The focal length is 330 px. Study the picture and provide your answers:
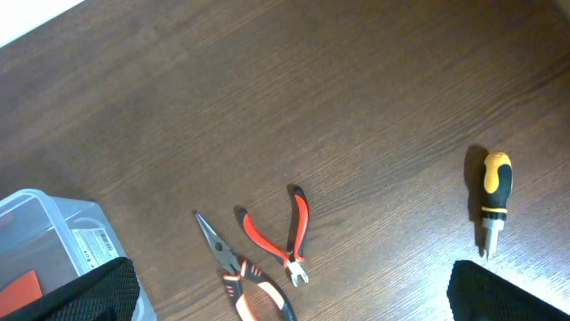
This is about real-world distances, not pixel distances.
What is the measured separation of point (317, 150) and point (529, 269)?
27.6cm

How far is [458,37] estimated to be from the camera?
1.312ft

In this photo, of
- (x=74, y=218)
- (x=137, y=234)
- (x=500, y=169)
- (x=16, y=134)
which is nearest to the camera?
(x=74, y=218)

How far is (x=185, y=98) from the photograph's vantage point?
1.334ft

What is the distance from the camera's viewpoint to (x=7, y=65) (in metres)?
0.425

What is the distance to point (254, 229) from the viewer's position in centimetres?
37.1

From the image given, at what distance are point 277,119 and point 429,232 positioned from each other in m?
0.222

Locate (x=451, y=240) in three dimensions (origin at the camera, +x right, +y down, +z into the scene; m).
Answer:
(0.191, 0.092, 0.368)

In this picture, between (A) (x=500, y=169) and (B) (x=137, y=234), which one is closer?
(A) (x=500, y=169)

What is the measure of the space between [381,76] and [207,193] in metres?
0.256

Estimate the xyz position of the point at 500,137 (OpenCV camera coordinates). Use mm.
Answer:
(259, -28, 380)

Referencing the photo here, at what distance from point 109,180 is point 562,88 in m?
0.564

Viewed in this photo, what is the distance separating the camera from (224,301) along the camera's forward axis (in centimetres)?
37.1

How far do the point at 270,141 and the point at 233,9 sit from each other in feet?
0.598

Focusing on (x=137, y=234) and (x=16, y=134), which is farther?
(x=16, y=134)

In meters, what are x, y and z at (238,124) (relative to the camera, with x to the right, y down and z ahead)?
(-0.057, -0.044, 0.399)

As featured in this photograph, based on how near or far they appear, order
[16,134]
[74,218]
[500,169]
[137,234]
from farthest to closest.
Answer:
1. [16,134]
2. [137,234]
3. [500,169]
4. [74,218]

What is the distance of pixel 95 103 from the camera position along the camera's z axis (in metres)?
0.412

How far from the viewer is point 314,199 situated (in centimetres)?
38.2

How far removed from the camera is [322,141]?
39.1 centimetres

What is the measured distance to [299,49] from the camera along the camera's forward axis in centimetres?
40.8

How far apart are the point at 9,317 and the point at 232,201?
32.4cm
